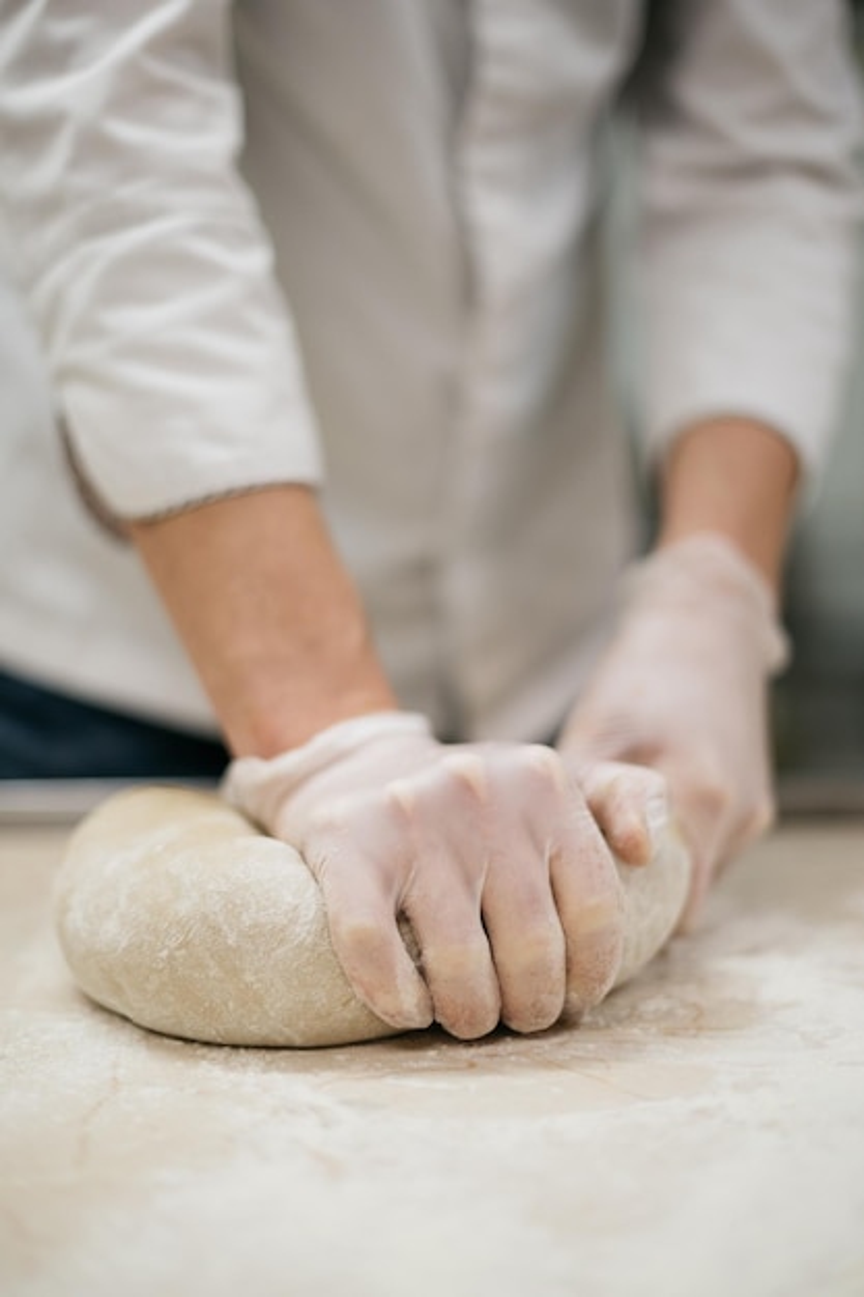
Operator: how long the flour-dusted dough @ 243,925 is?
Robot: 11.6 inches.
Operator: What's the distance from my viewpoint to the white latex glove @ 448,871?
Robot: 40.2 inches.
